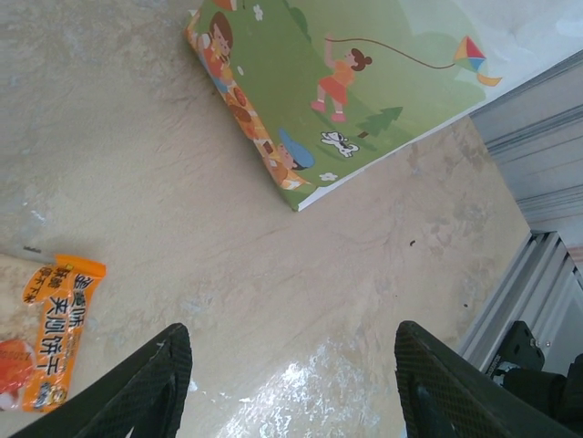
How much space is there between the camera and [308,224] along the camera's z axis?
1.133ft

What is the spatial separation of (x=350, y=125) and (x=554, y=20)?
0.11 meters

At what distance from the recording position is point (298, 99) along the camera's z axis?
22.4 centimetres

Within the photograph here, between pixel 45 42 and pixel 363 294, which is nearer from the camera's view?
pixel 45 42

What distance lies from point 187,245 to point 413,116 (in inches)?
7.48

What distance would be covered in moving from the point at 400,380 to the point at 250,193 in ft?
0.81

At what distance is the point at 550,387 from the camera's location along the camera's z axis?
369 mm

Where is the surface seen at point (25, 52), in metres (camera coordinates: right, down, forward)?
(-0.189, -0.119, 0.254)

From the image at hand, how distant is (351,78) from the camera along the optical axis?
19.0 centimetres

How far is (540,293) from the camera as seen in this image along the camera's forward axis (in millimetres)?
532

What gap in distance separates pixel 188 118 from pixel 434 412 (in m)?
0.29

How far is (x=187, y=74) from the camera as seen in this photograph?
0.32 metres

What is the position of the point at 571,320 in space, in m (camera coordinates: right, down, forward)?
(0.448, 0.164, 0.555)

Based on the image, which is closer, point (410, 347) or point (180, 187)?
point (410, 347)

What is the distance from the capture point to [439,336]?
0.40m

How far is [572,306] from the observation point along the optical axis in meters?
0.57

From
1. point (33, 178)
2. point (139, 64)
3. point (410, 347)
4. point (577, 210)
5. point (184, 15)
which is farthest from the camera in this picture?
point (577, 210)

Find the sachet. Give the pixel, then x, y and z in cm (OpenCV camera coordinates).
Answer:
(55, 319), at (-14.3, 6.3, 21.7)
